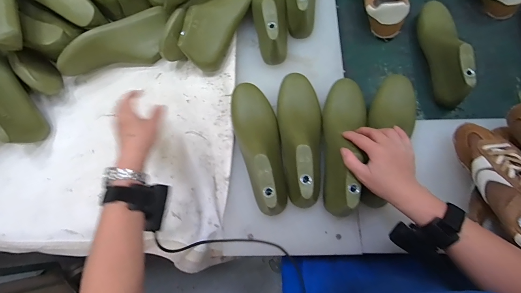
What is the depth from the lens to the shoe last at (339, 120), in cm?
47.8
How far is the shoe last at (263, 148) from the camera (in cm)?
49.3
